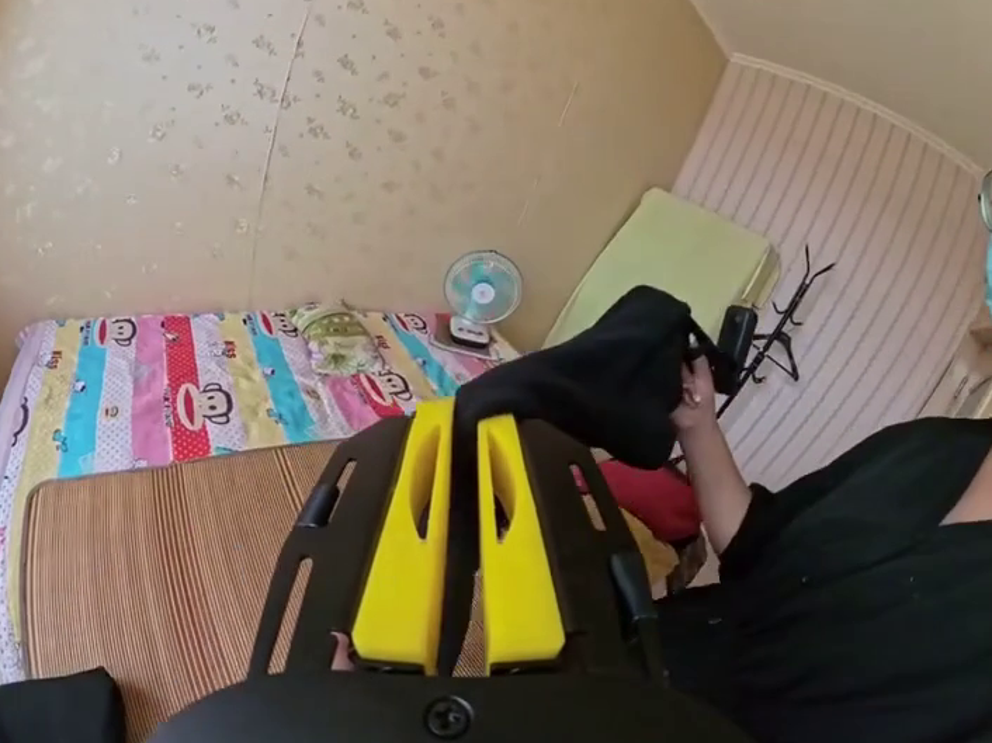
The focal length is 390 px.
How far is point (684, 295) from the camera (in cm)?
225.2
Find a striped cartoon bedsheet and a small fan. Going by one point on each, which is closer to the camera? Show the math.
Striped cartoon bedsheet: at (257, 361), depth ~ 137.5 cm
Small fan: at (482, 291), depth ~ 187.6 cm
Comparison: 137.5 < 187.6
Closer to the camera: striped cartoon bedsheet
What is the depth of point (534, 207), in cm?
203.9
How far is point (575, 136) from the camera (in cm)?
183.7
